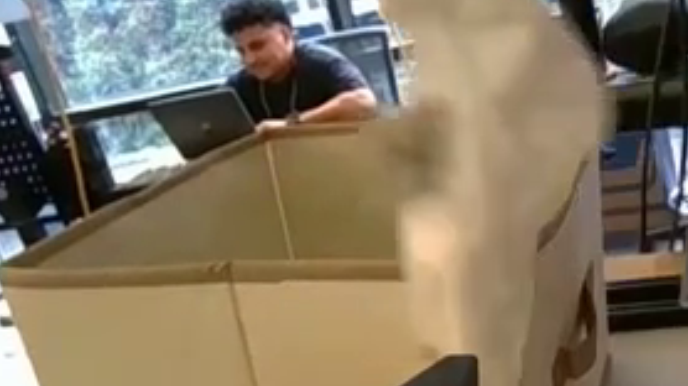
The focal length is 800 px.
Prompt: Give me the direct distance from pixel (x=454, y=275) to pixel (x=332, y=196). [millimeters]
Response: 360 millimeters.

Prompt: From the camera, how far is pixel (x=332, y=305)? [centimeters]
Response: 39.4 centimeters.

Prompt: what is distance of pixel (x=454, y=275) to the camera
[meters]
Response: 0.356 meters.

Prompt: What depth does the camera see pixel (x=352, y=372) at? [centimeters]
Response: 40.3 centimeters.

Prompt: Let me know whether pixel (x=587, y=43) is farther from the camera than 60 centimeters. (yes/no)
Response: Yes.

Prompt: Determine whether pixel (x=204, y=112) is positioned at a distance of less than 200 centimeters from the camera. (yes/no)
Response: No.

